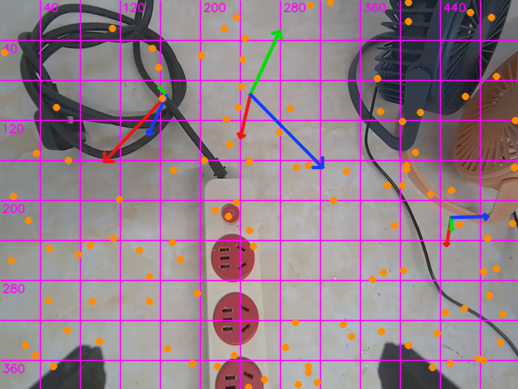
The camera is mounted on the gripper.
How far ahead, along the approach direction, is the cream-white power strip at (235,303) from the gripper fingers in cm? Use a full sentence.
Moving straight along its axis, the tool tip reaches the level of the cream-white power strip at (235,303) after 10.9 centimetres.
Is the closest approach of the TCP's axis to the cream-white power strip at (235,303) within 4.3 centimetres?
no
